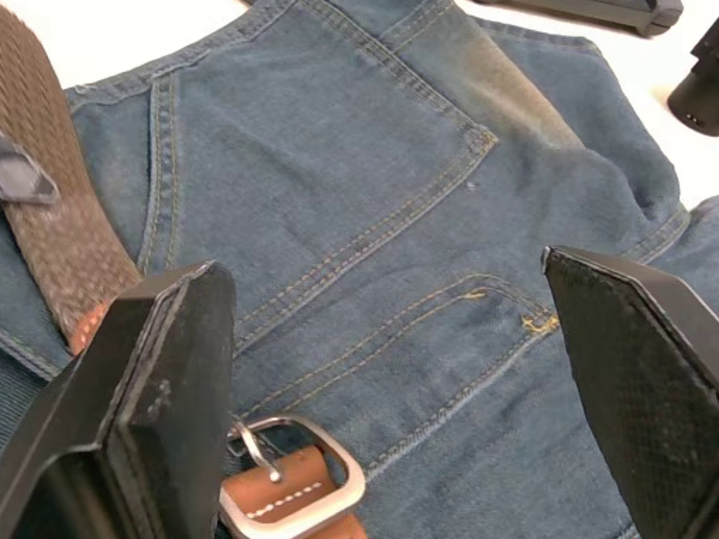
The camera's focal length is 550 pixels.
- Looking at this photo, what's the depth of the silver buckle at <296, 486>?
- 0.158 m
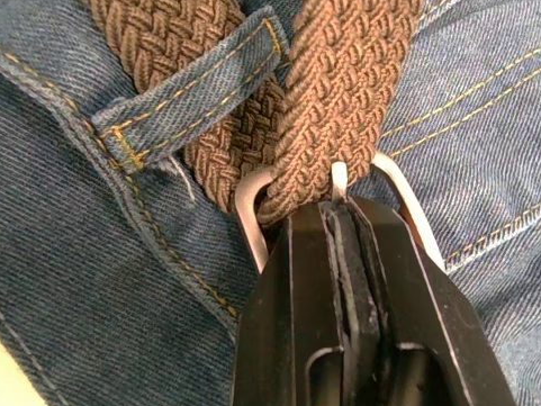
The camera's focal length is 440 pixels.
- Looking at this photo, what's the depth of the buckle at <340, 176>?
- 0.096 m
